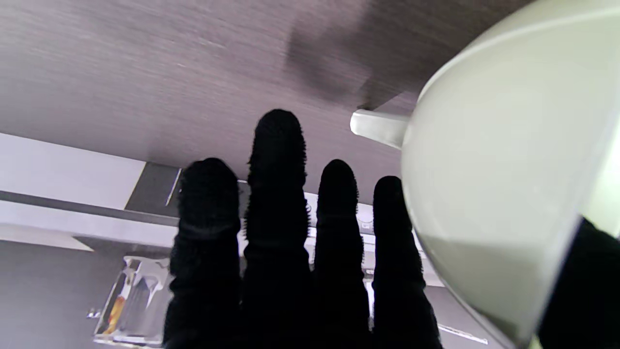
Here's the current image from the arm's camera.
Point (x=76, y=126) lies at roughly 23 centimeters from the camera.
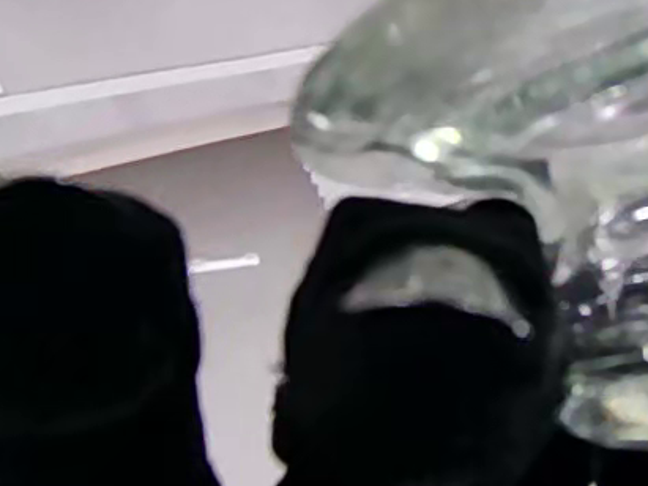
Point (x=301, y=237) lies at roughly 46 centimeters from the camera.
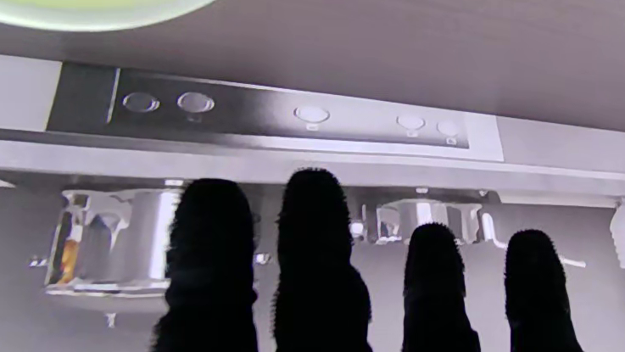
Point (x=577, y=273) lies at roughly 43 centimeters from the camera.
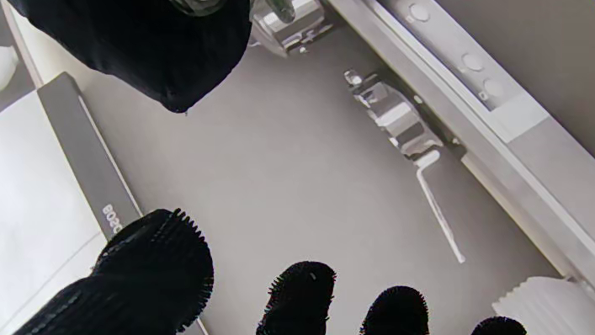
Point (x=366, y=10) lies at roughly 61 centimeters from the camera.
